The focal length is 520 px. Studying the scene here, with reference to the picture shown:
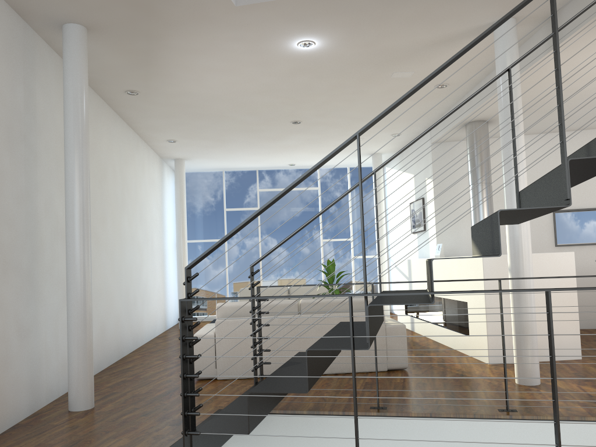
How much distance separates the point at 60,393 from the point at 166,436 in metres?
1.35

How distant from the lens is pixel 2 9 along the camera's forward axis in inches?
115

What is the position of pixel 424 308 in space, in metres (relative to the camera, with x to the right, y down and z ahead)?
(1.38, 0.78, 5.63)

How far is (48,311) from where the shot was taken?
11.1 ft

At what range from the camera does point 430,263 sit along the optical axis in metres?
1.97

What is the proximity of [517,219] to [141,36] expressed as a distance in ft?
8.71

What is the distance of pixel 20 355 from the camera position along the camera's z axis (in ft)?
9.77

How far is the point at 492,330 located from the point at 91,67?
12.1ft

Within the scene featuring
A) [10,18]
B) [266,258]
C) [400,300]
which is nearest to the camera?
[400,300]

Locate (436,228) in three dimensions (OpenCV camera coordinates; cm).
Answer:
(162, -10, 605)

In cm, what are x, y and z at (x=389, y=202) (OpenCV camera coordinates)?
(146, -54, 821)

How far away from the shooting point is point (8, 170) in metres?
2.92

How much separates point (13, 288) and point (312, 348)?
191 centimetres

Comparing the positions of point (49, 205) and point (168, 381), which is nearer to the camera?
point (49, 205)

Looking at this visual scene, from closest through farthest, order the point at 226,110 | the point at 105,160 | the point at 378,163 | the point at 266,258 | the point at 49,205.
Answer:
the point at 49,205
the point at 105,160
the point at 226,110
the point at 378,163
the point at 266,258

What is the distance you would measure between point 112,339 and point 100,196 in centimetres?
130

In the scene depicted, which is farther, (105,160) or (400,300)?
(105,160)

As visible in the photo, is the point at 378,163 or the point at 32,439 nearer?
the point at 32,439

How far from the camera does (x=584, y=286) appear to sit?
5.68 m

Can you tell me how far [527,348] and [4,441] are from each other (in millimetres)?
3043

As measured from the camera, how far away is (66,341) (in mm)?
3650

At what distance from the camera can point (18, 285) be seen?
2.99 meters

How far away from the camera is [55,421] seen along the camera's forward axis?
2927 mm
